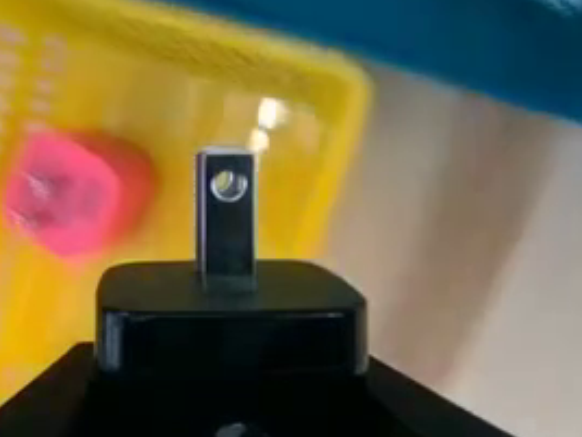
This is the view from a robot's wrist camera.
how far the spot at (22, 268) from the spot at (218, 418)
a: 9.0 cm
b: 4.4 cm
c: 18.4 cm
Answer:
c
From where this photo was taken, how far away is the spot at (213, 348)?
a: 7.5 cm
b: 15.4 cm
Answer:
a
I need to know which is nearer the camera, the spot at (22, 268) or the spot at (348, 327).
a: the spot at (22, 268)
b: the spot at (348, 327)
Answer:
b
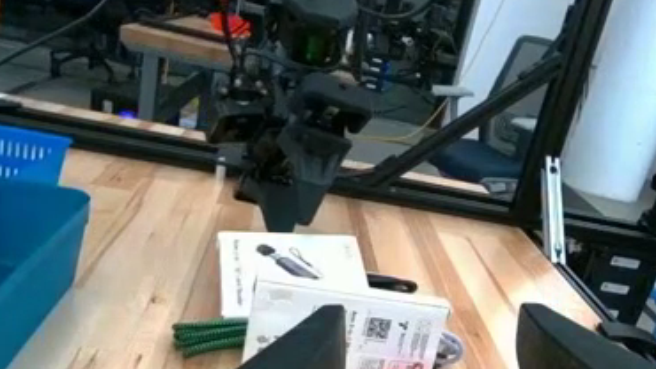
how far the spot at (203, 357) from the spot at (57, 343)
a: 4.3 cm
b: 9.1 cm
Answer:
b
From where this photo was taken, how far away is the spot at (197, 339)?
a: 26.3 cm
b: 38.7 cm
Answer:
b
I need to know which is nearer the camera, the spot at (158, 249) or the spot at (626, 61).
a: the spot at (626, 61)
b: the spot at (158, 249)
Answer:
b
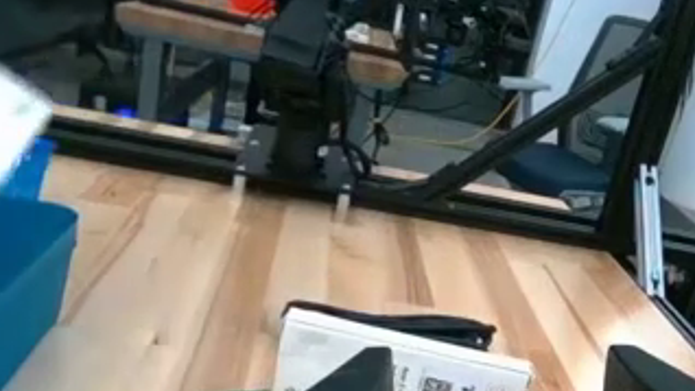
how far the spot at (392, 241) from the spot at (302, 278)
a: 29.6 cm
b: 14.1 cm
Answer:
b
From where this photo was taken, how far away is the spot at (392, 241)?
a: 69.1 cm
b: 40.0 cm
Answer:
a
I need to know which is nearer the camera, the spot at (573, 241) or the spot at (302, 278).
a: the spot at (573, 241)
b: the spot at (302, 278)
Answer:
b
